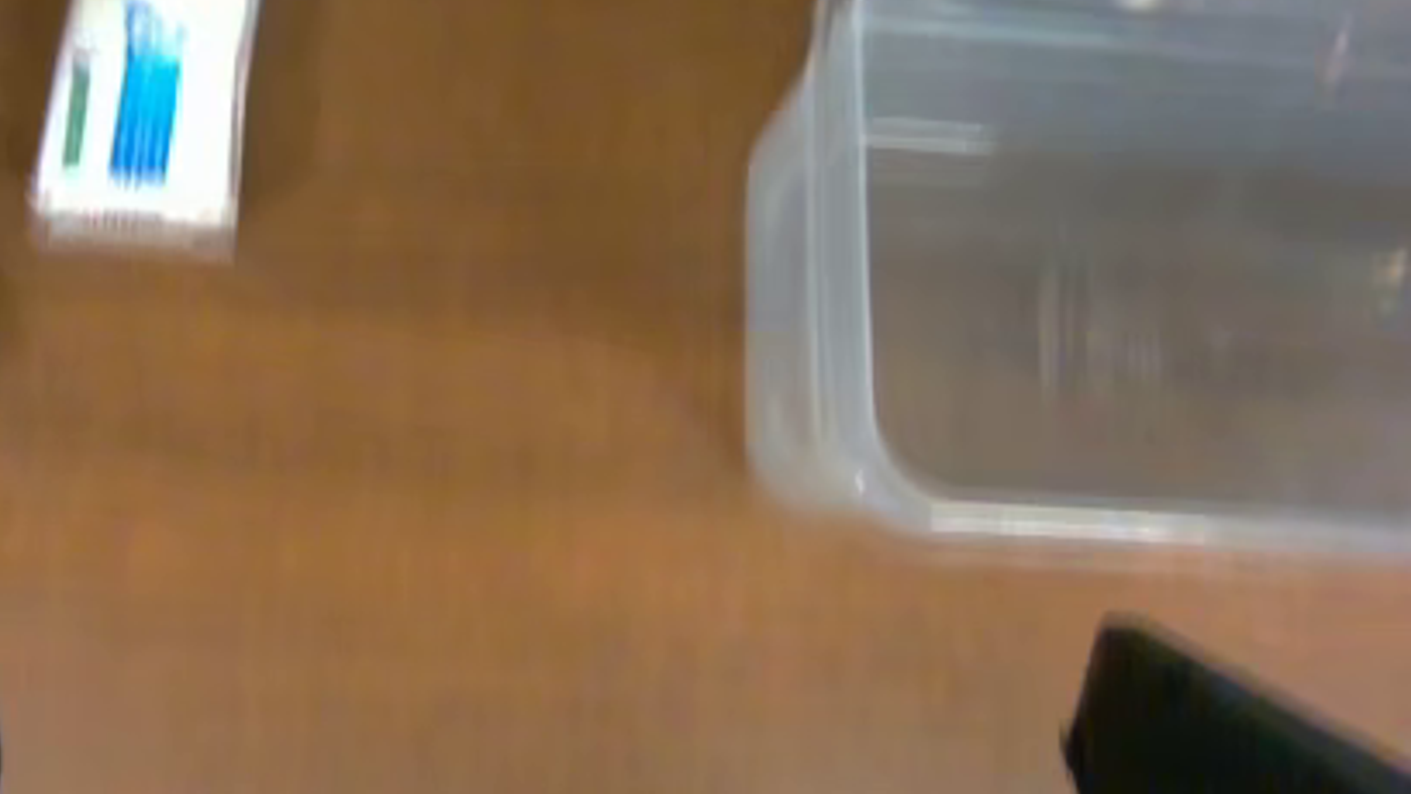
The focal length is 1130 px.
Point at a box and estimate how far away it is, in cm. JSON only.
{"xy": [156, 1], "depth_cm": 29.5}
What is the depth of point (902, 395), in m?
0.329
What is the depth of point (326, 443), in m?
0.306
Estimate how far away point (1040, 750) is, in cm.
30.9
